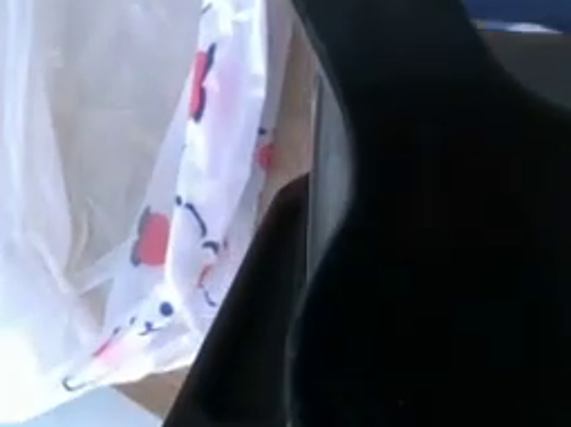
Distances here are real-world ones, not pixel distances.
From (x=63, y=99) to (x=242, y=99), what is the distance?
174 mm

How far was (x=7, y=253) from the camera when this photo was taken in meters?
0.370

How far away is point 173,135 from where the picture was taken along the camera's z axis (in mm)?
357

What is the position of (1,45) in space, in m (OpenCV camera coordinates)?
(-0.144, -0.086, 0.397)

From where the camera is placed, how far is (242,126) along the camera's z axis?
274 mm

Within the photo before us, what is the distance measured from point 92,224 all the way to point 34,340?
0.068m

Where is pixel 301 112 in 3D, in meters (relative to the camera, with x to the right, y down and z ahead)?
(0.008, -0.043, 0.311)

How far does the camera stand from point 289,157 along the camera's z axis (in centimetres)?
31.3

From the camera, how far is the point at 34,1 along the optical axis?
0.406 meters

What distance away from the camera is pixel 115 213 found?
38.5cm

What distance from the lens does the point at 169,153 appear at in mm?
358

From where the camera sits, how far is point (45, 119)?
410 mm

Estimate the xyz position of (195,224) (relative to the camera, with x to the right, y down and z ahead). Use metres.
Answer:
(-0.032, 0.004, 0.280)

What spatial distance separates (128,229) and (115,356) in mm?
91

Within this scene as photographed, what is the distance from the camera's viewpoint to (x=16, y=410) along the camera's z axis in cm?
32.3
